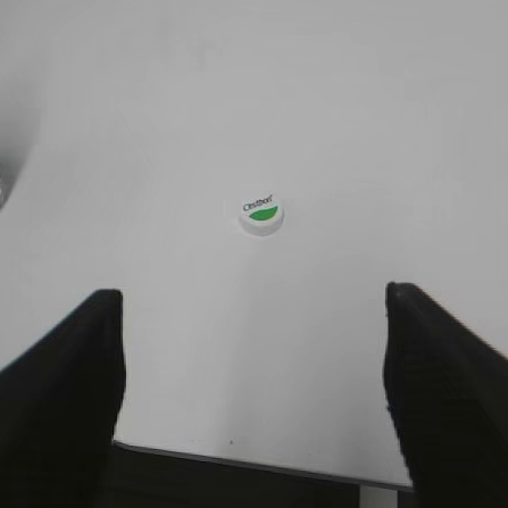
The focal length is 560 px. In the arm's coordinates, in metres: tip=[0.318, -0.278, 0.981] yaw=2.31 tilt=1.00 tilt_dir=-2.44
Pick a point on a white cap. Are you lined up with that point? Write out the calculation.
White cap: at (263, 211)
Going straight down, the gripper lands at: (226, 480)
Gap right in the image ≈ 0.022 m
Gap up in the image ≈ 0.162 m
Image right, in the arm's axes = (cos(yaw), sin(yaw)) = (cos(2.31), sin(2.31)) = (-0.674, 0.739)
Image up, in the arm's axes = (-sin(yaw), cos(yaw)) = (-0.739, -0.674)
Move = gap right × image right + gap up × image up = 0.022 × (-0.674, 0.739) + 0.162 × (-0.739, -0.674) = (-0.135, -0.093) m
New position = tip + move = (0.318, -0.278) + (-0.135, -0.093) = (0.183, -0.371) m
Distance to move = √((-0.135)² + (-0.093)²) = 0.164 m
Lined up (within 0.02 m)? 0.164 ≥ 0.02, so no
